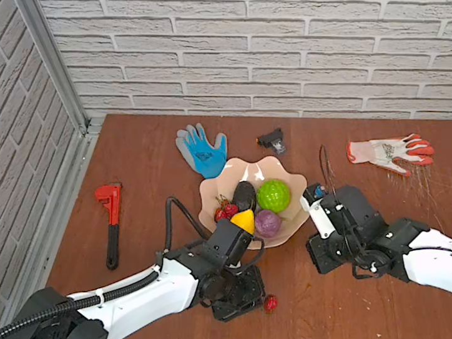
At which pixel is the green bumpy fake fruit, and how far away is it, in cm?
(274, 196), 99.4 cm
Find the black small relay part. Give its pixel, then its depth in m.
(275, 140), 1.187 m
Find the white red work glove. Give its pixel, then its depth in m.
(392, 153), 1.177 m
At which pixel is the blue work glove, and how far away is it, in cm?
(207, 160), 114.4 cm
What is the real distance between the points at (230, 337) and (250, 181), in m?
0.361
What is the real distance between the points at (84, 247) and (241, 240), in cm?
45.6
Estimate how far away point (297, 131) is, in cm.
123.4
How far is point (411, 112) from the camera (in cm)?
127.3
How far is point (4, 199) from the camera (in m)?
0.924
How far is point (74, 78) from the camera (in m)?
1.172
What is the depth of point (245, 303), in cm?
78.1
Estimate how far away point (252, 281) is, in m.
0.793
